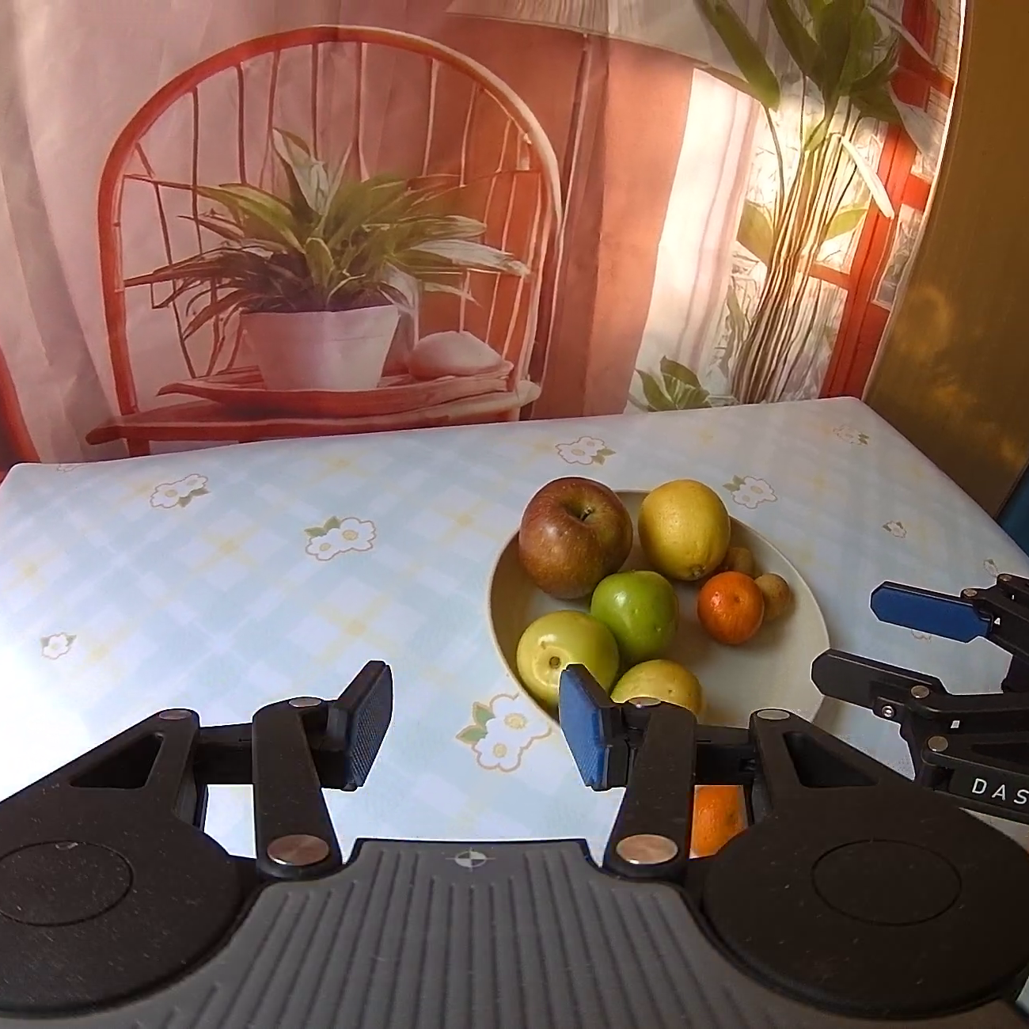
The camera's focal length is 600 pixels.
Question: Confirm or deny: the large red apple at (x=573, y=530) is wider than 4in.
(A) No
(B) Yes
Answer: (A) No

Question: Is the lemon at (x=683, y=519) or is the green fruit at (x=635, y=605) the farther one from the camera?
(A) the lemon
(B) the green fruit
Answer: (A) the lemon

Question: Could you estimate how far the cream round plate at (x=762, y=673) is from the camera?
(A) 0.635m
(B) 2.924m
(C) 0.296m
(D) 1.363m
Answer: (C) 0.296m

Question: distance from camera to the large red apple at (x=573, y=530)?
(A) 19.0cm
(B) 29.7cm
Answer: (B) 29.7cm

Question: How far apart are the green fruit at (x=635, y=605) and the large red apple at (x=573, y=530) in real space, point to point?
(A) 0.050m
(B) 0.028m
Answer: (A) 0.050m

